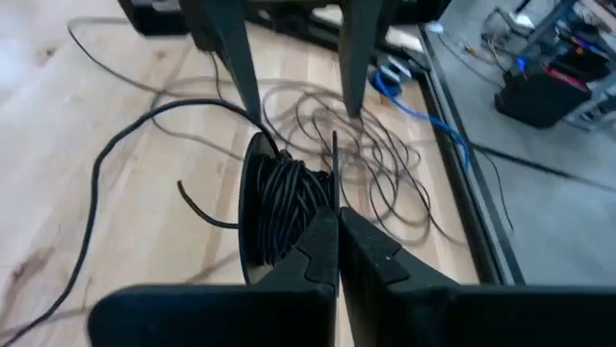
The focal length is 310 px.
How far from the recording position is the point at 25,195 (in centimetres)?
26.0

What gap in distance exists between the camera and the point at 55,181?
274 millimetres

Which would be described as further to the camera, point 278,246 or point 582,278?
point 582,278

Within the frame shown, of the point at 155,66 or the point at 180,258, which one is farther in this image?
the point at 155,66

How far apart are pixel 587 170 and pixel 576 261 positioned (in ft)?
3.358

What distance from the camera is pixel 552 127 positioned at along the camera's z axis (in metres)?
2.526

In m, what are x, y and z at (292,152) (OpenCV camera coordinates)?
(-0.019, -0.023, 0.388)

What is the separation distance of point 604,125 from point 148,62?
3892 millimetres

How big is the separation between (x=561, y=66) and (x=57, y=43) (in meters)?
3.009

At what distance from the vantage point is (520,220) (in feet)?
5.661

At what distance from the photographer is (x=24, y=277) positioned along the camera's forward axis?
0.749 feet

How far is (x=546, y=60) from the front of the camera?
7.872 feet

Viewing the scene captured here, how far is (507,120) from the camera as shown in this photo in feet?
7.714

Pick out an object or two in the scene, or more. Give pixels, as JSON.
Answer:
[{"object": "slack strand", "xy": [144, 121]}]

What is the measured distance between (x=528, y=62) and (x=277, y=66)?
2990mm

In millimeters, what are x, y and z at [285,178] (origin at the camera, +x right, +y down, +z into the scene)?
(-9, 3, 131)

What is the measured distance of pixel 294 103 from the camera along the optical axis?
17.55 inches

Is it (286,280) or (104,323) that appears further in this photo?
(286,280)
